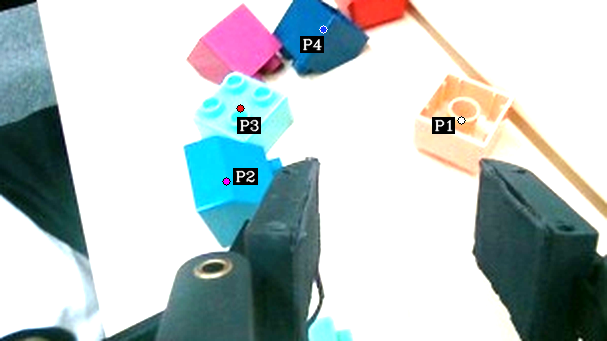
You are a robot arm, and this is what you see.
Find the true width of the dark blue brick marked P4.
About 40 mm.
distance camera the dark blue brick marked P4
About 213 mm.
